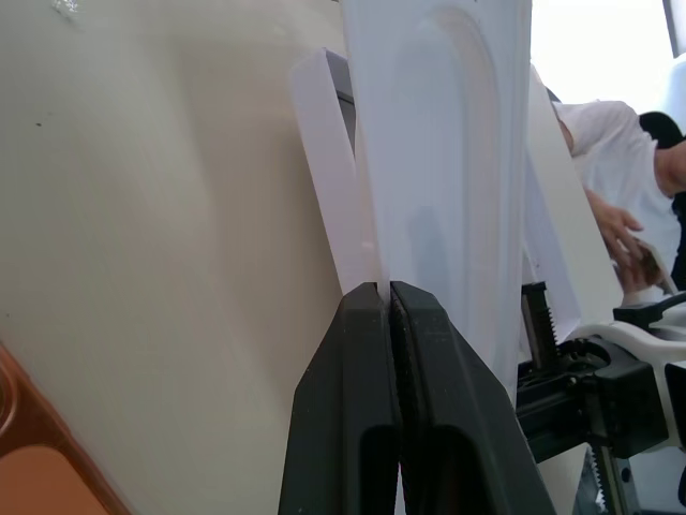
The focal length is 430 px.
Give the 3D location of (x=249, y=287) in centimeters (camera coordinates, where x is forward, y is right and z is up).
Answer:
(16.4, -3.7, -1.1)

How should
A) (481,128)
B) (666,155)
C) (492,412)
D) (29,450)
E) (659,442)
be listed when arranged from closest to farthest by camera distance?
1. (492,412)
2. (29,450)
3. (481,128)
4. (659,442)
5. (666,155)

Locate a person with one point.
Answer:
[616,173]

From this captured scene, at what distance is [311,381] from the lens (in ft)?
0.217

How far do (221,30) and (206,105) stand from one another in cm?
4.6

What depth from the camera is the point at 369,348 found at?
0.069 m

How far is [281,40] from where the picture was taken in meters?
0.224

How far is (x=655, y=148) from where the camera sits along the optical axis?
0.953m

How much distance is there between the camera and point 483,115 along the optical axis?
13.5 centimetres

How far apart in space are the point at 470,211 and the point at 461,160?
1.7 cm

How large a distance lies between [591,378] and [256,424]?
150 millimetres

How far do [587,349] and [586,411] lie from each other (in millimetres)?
35

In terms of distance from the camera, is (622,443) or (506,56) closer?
(506,56)

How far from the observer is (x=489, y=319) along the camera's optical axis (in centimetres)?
14.9

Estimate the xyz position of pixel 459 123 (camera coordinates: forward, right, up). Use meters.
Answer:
(0.135, 0.037, 0.043)

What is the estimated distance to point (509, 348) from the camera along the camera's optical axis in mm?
154

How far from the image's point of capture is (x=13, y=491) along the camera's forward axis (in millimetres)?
93

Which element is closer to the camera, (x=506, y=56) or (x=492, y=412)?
(x=492, y=412)
